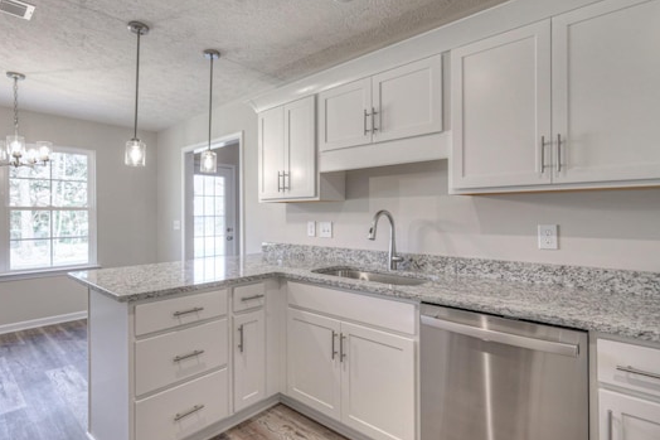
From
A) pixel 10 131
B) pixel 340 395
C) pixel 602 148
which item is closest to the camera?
pixel 602 148

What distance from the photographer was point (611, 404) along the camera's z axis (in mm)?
1296

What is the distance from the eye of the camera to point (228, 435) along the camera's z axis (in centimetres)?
213

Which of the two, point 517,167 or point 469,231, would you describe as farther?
point 469,231

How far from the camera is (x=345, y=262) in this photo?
277 cm

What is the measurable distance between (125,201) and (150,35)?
301 cm

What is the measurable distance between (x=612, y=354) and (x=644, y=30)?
1232 mm

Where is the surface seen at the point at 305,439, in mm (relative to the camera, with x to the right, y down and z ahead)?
(-145, 1259, 2093)

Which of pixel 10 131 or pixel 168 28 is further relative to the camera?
pixel 10 131

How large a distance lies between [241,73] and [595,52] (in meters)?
2.41

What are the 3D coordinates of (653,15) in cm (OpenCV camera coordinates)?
(124, -78, 143)

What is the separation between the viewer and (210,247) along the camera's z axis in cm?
523

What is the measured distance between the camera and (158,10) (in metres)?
2.02

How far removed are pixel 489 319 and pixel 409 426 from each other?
71 cm

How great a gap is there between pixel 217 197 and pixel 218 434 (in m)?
3.85

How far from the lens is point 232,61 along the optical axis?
2.74 meters

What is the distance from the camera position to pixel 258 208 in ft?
11.7

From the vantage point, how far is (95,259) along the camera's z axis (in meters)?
4.48

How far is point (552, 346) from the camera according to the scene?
1.38 m

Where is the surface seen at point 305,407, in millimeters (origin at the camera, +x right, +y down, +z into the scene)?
(-160, 1194, 2317)

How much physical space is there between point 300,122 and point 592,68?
5.68 ft

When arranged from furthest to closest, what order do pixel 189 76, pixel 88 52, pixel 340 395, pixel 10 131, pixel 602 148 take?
pixel 10 131 > pixel 189 76 > pixel 88 52 > pixel 340 395 > pixel 602 148
